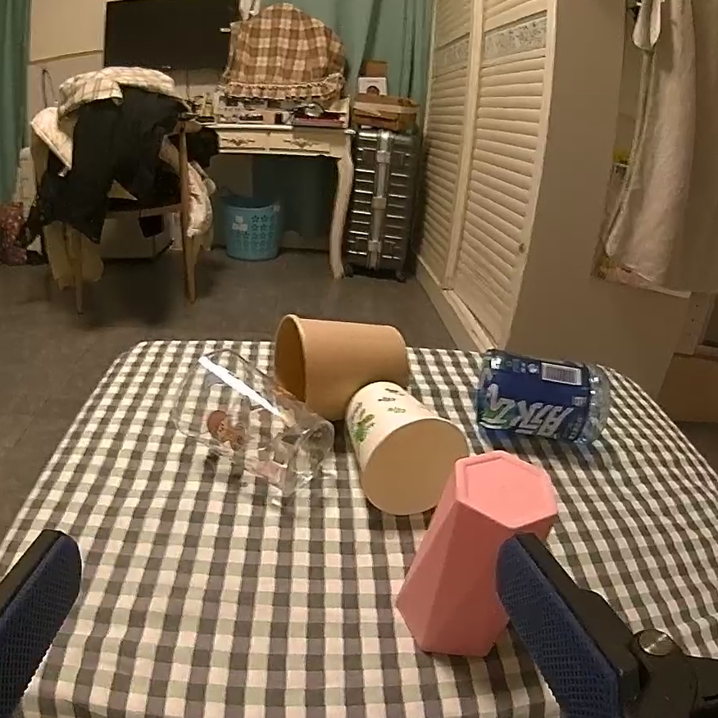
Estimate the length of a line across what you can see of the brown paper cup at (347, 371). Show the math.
Actual span ~ 11.0 cm
Edge pixels: (275, 363), (408, 378)
Span in pixels = sqrt((408 - 275)**2 + (378 - 363)**2) = 134 px
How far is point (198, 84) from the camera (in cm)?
222.6
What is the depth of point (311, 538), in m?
0.30
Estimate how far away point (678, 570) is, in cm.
25.9
